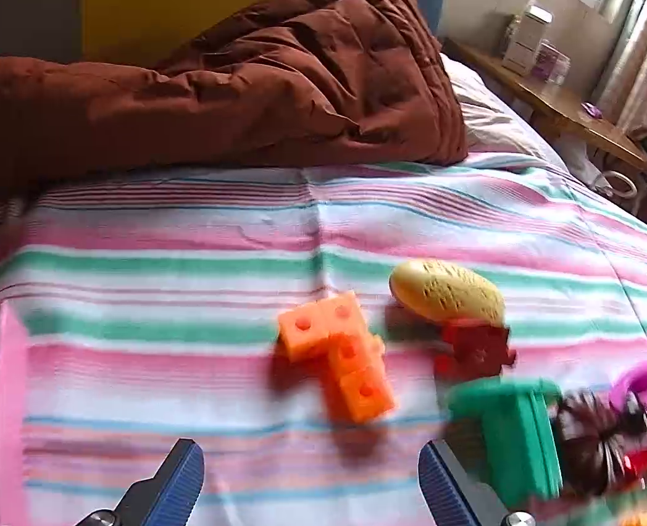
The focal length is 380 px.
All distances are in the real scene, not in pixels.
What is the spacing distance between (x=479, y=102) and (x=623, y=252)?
0.274 m

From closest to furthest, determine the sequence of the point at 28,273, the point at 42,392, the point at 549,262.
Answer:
the point at 42,392 < the point at 28,273 < the point at 549,262

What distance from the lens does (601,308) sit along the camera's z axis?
0.273m

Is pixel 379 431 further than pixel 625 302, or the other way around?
pixel 625 302

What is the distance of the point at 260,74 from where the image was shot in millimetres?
258

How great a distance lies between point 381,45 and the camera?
349 mm

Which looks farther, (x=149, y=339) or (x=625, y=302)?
(x=625, y=302)

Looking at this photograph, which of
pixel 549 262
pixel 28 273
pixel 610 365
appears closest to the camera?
pixel 28 273

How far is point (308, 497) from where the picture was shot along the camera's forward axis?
0.136 meters

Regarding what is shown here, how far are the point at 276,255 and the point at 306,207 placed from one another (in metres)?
0.049

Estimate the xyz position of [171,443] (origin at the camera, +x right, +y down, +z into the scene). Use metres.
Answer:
(-0.066, 0.075, 0.139)

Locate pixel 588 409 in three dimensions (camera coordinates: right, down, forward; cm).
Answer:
(14.8, 7.2, 16.1)

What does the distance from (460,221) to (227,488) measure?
25.5 cm

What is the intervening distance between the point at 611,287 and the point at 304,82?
337 millimetres

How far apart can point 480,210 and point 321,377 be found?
0.220m

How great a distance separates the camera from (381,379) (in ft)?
0.530

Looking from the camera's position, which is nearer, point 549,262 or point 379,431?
point 379,431

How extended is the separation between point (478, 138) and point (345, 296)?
1.150 feet

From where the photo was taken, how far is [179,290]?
197 mm

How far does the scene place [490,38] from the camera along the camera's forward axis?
1.020 m

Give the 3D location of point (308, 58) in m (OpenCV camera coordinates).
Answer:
(-0.011, -0.188, 0.311)

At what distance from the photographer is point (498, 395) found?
15.7 cm

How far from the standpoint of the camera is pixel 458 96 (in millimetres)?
467
